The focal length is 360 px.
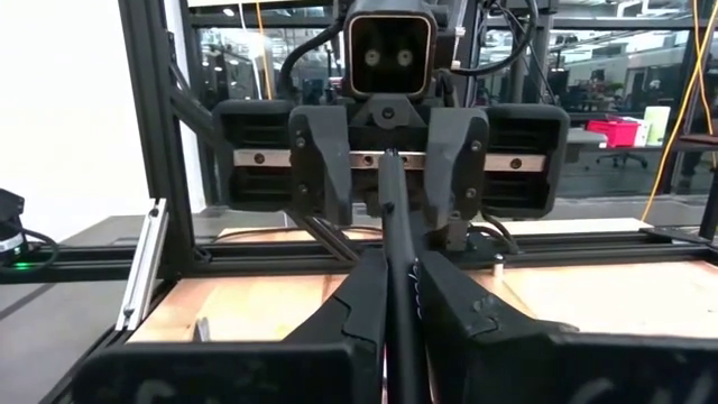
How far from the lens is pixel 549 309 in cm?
40.1

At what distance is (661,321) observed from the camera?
1.238 feet

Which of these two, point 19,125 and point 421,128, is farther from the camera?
point 19,125

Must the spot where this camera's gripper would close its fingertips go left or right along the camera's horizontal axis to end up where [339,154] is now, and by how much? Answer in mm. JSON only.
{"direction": "left", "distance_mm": 22}

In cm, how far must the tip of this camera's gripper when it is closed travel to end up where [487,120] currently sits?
9.8

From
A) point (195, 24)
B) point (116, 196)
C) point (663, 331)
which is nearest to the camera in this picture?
point (663, 331)

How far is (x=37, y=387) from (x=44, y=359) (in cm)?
3.7

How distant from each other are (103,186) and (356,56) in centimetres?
289.1

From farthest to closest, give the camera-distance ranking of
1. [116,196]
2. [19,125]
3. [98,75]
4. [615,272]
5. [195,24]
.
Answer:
[195,24] > [116,196] > [98,75] > [19,125] > [615,272]

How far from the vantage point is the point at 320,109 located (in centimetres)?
17.3

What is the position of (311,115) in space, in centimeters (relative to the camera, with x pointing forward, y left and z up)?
(17.2, 2.6, 4.1)

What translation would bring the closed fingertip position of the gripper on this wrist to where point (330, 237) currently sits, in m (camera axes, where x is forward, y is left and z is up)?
(0.358, 0.057, -0.027)

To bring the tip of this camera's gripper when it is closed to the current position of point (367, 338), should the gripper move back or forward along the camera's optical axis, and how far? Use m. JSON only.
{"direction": "back", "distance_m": 0.051}

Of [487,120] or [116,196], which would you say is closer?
[487,120]

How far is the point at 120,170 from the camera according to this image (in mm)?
2528

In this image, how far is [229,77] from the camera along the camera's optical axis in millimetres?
2980

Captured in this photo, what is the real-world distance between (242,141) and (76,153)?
9.124 ft

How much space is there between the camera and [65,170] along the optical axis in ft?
7.43

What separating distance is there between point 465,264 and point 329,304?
1.413 feet

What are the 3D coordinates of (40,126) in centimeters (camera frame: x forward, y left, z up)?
(211.7, 191.8, 44.6)

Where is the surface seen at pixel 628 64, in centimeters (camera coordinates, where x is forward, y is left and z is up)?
(319.3, -232.9, 122.0)

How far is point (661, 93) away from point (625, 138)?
5.217 feet

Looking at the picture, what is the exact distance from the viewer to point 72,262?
47.3 centimetres

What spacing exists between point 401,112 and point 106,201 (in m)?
2.94

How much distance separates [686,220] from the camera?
2882mm

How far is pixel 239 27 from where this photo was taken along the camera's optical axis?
2825mm

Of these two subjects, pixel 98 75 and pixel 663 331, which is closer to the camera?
pixel 663 331
